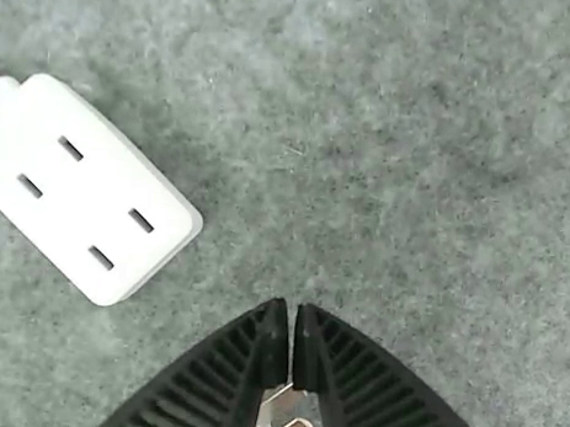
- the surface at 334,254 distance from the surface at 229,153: 3.8 centimetres.
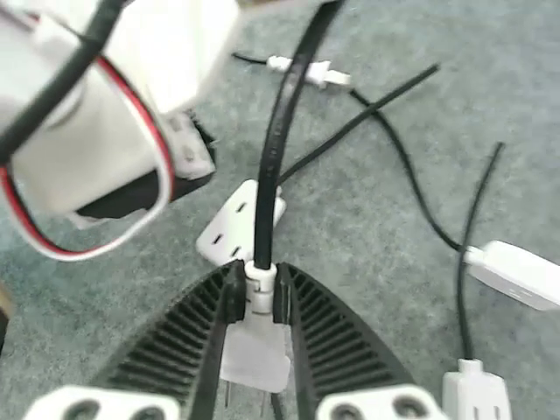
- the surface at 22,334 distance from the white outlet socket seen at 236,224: 12.9 centimetres.
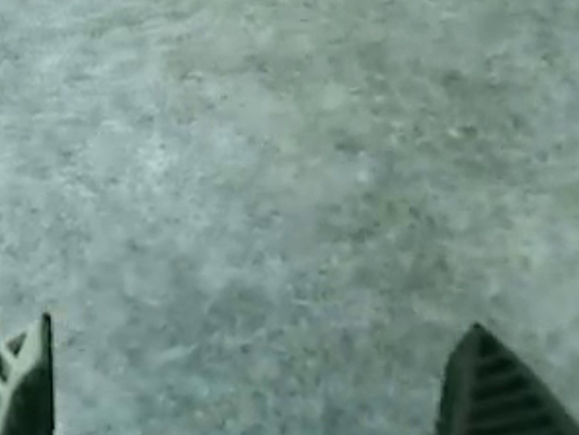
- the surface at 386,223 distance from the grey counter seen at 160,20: 5.1 centimetres.
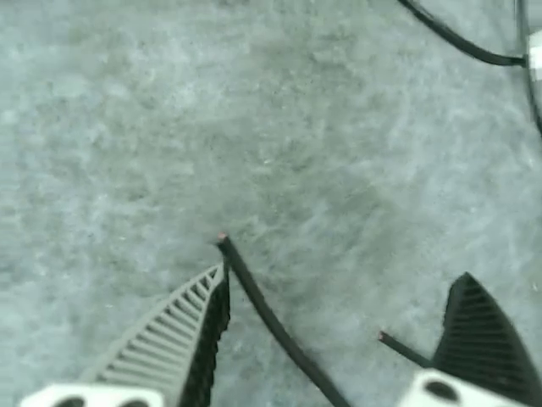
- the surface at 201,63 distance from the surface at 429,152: 8.3 centimetres.
